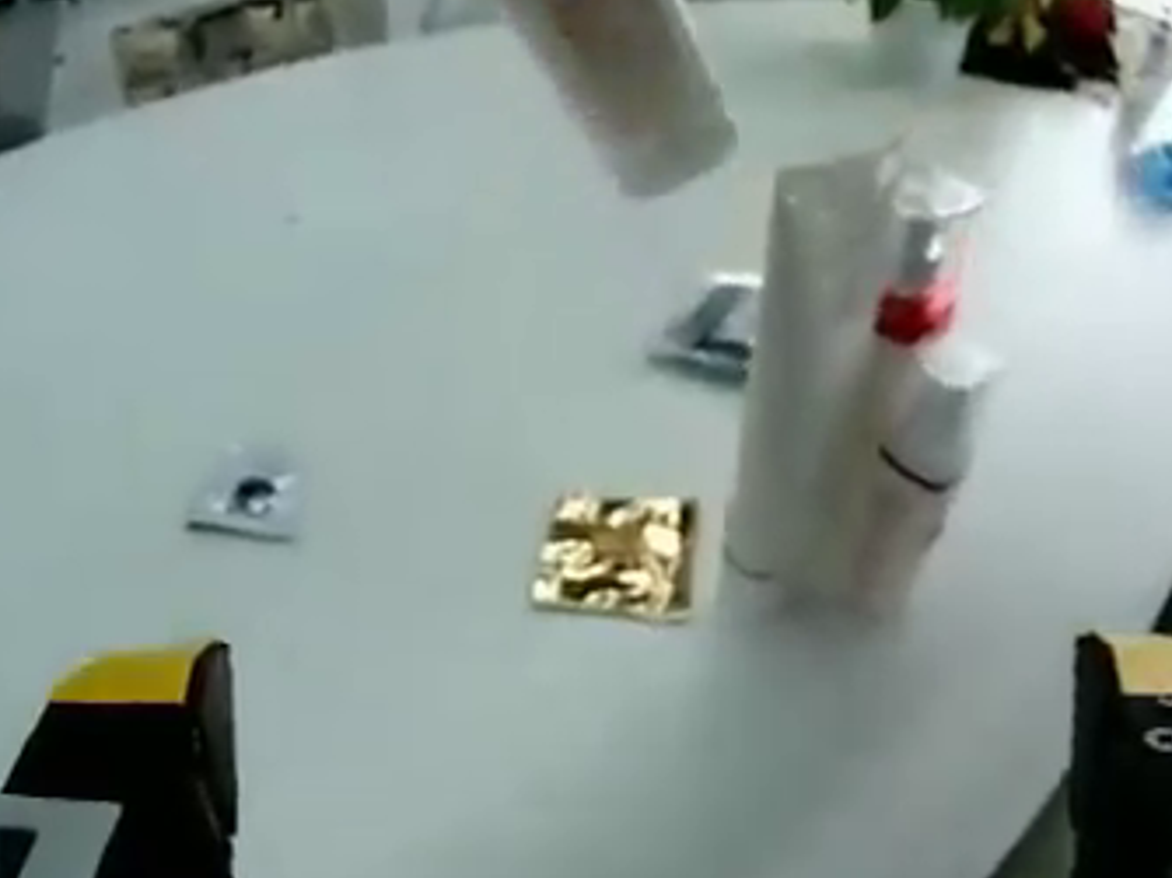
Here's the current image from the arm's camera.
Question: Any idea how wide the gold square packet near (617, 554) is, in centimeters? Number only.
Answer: 6.4

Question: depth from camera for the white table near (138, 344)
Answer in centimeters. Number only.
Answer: 40.3

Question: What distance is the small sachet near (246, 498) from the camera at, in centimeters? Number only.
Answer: 31.2

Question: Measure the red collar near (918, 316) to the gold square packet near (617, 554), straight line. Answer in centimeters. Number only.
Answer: 15.7

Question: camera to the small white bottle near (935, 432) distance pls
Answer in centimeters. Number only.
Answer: 22.0

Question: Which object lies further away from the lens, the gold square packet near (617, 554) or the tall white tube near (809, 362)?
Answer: gold square packet

